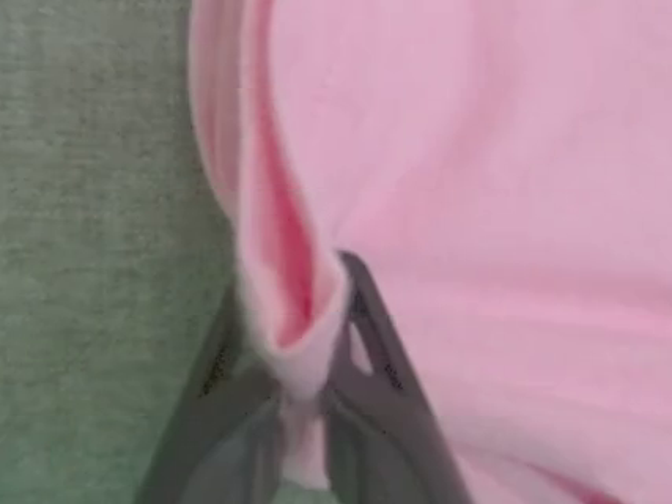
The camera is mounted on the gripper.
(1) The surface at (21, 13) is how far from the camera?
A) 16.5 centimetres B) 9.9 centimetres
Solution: B
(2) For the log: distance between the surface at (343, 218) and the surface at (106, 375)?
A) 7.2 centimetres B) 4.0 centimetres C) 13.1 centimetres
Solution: B
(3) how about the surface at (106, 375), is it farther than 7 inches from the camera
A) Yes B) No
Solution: B
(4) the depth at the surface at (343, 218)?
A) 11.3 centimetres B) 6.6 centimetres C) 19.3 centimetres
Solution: A
